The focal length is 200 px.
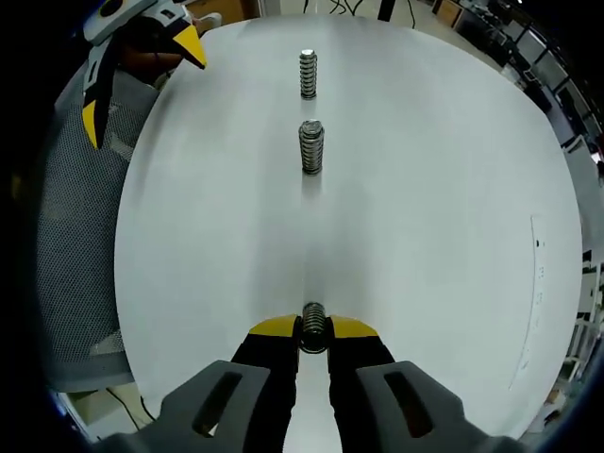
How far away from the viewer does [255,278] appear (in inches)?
5.84

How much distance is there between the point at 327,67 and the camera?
0.612 feet

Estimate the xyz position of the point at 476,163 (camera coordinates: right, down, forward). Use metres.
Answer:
(0.197, -0.079, 0.165)

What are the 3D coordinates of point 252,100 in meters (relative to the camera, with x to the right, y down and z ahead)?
(-0.062, -0.141, 0.178)

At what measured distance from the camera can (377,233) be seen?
0.153 meters

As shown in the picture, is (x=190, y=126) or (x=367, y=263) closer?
(x=367, y=263)

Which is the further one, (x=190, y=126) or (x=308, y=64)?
(x=190, y=126)

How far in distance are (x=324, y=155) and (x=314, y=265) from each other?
0.093 m

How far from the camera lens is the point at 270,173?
16.2cm

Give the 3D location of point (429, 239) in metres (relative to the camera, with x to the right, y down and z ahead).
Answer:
(0.105, 0.008, 0.152)

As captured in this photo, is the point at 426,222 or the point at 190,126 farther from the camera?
the point at 190,126

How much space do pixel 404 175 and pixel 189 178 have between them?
0.661 ft

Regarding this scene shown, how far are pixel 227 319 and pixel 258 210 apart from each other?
93 mm

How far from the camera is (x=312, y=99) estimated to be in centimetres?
17.6

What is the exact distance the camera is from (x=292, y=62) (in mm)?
189

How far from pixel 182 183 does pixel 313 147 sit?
133 mm

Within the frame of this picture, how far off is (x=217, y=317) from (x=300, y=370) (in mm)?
82

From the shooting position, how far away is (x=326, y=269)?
14.9cm

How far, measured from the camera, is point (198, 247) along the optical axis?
15.3cm

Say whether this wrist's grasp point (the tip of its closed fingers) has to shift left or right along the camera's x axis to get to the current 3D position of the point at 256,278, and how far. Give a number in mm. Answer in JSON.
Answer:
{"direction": "left", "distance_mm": 46}

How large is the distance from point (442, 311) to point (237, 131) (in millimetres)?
258

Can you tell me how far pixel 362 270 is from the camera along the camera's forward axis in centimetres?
14.9

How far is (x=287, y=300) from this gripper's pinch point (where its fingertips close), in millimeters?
30

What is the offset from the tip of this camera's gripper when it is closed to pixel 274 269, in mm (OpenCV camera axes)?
(-31, -32, 24)

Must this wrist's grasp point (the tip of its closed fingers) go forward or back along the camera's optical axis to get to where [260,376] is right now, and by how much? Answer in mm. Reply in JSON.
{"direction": "back", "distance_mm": 74}
